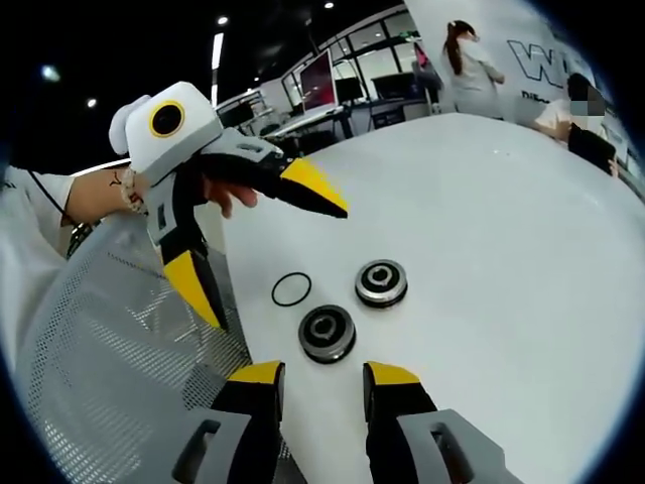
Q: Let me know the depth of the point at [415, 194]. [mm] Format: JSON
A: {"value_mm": 272}
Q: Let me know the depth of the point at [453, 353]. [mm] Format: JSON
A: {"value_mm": 119}
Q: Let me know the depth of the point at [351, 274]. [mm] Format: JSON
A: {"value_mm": 203}
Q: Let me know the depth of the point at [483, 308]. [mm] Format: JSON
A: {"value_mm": 132}
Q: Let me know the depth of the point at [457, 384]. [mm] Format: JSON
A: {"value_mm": 102}
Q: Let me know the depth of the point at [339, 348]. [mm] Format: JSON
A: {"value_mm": 135}
